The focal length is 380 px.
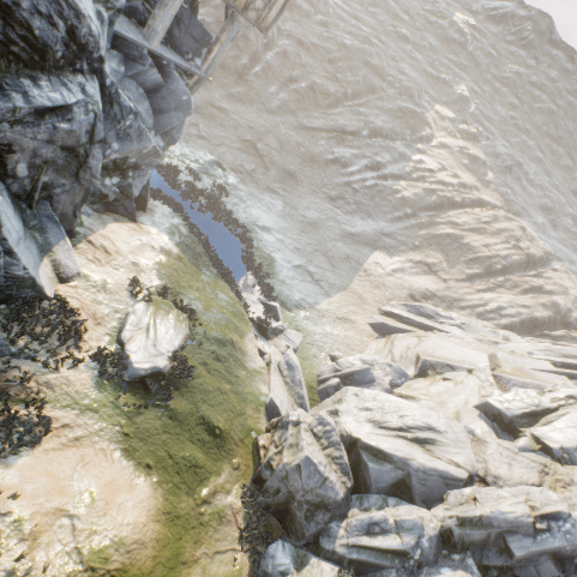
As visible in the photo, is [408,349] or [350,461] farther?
[408,349]

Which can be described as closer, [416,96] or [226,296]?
[226,296]

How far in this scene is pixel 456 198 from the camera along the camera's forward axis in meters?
43.5

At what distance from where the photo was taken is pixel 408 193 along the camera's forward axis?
1556 inches

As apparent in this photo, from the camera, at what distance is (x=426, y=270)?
113 feet

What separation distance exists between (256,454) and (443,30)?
8842 cm

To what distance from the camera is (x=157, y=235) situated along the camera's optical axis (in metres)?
18.1

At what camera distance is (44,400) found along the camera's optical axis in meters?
9.39

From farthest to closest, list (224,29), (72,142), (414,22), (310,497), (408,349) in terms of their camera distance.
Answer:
(414,22) > (408,349) > (224,29) > (310,497) > (72,142)

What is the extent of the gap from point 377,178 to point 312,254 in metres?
15.0

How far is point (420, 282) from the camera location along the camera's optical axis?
32810 mm

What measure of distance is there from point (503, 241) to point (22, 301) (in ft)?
142

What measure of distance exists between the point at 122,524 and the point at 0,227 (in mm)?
6879

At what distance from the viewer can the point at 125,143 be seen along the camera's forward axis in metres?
14.2

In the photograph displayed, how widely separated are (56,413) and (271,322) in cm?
1152

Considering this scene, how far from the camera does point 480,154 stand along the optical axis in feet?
183

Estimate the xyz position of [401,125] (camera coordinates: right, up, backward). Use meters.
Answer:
(14.04, 20.00, -47.69)

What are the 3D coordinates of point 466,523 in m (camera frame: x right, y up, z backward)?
(5.63, -7.45, -11.45)

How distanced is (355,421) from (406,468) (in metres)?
2.67

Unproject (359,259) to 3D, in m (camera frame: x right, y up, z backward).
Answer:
(5.99, 2.34, -31.90)

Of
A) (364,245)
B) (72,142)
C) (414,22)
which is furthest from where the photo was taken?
(414,22)

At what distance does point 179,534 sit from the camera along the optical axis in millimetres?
9620

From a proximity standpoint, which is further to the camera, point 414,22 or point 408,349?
point 414,22
